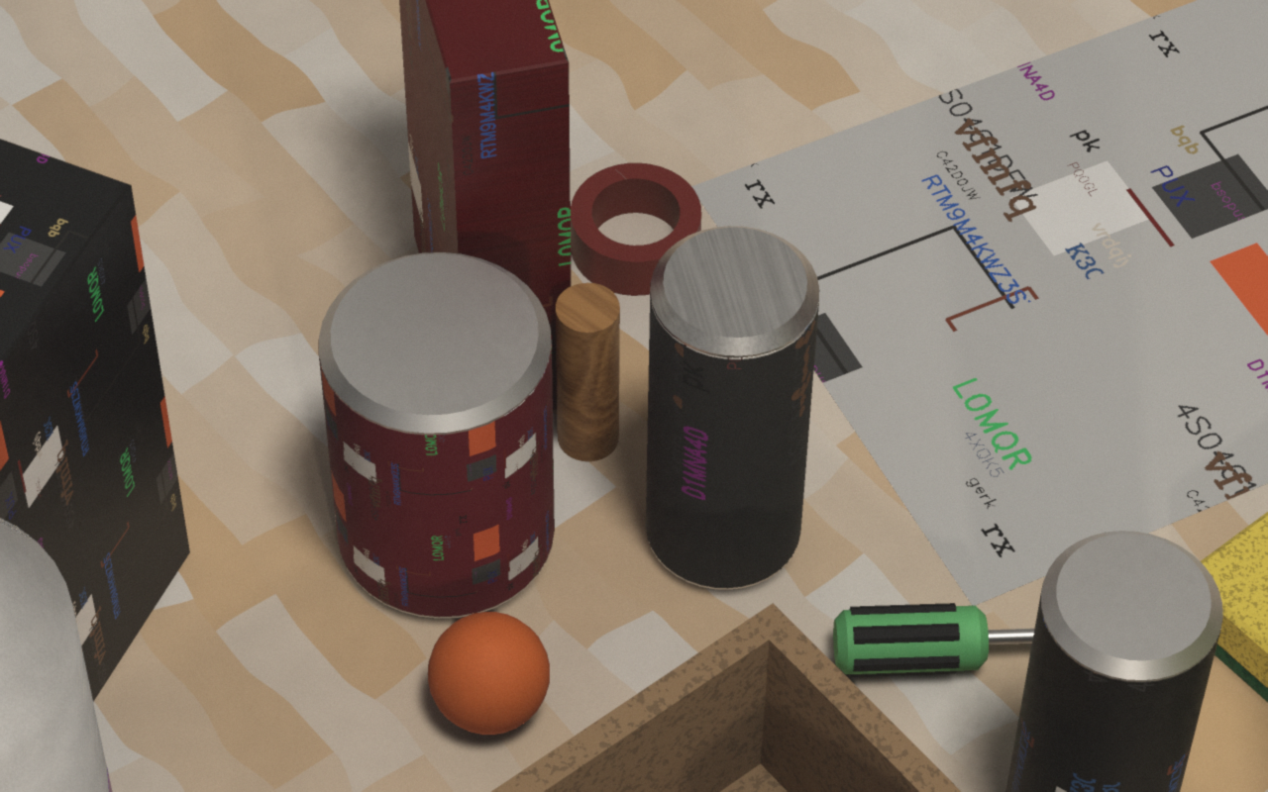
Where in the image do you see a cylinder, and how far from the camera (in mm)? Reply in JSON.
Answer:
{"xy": [587, 371], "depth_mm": 1160}

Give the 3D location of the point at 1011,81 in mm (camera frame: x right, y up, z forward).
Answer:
(144, 120, 1313)

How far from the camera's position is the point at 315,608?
3.807ft

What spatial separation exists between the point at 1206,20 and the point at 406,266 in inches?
15.13

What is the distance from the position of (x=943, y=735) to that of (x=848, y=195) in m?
0.236

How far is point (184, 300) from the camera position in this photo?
1.243m

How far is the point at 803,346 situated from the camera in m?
1.076

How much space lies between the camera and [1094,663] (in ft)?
3.254

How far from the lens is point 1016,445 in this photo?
3.954ft

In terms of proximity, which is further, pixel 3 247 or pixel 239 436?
pixel 239 436

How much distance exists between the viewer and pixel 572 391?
1171 mm

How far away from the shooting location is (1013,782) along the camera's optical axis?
1075 millimetres

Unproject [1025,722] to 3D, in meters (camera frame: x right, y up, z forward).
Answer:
(0.119, -0.099, 1.046)

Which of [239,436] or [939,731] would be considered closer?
[939,731]

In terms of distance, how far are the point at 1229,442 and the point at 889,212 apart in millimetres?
156

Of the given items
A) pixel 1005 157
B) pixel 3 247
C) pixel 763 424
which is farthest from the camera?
pixel 1005 157

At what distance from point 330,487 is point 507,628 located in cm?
11.2

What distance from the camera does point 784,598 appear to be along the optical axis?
116.5 cm
